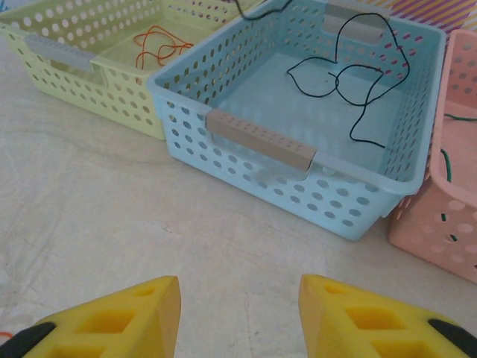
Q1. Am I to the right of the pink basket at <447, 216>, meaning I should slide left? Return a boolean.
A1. false

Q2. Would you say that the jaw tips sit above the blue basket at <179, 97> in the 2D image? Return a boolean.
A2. false

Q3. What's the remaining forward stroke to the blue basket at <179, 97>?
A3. about 0.153 meters

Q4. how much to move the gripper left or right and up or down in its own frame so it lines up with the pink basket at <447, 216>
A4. right by 0.135 meters and down by 0.031 meters

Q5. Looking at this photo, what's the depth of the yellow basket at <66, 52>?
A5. about 0.255 meters

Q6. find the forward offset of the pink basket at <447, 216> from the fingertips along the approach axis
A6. about 0.090 meters

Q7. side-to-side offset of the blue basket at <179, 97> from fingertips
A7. left by 0.043 meters

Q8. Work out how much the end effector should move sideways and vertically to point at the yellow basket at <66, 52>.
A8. left by 0.151 meters and up by 0.060 meters

